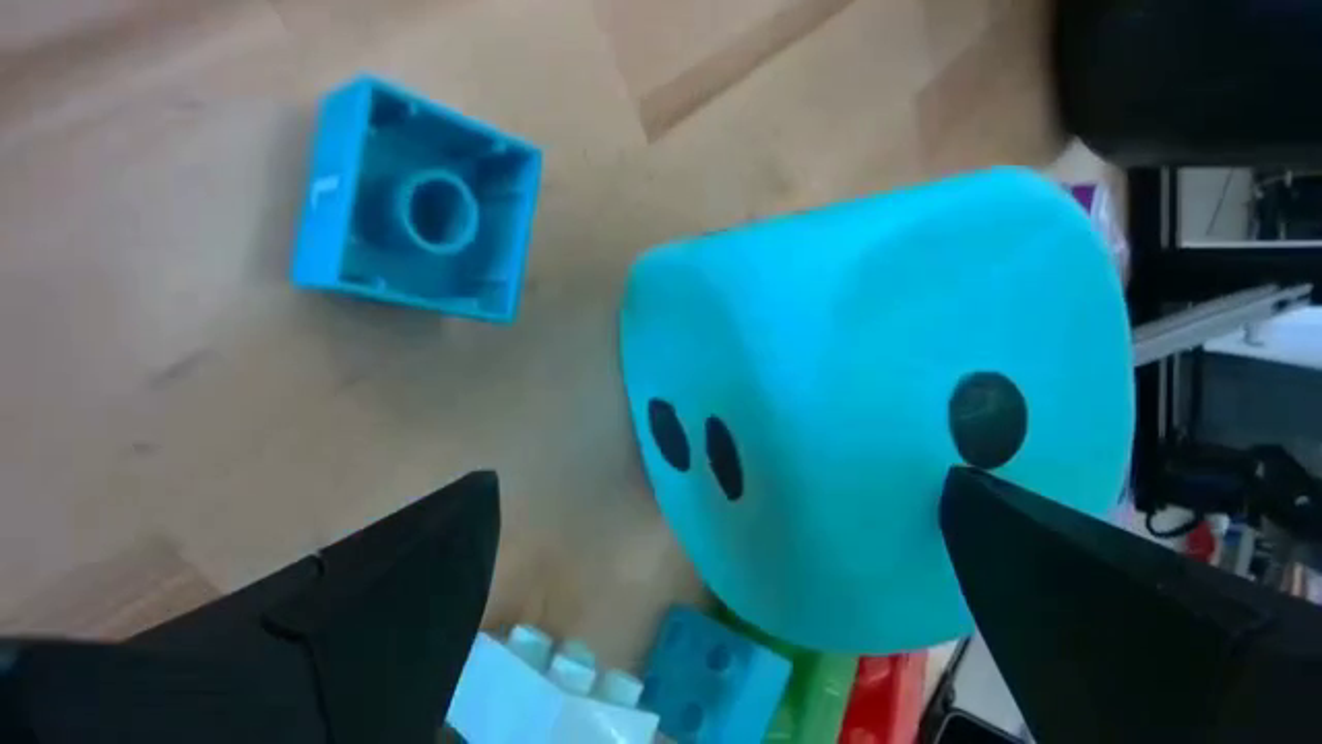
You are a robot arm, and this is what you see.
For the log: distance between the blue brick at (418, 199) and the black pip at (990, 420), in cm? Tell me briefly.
Close to 10.2 cm.

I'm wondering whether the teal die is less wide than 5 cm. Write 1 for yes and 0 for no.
0

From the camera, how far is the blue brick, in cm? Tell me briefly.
Roughly 10.8 cm from the viewpoint.

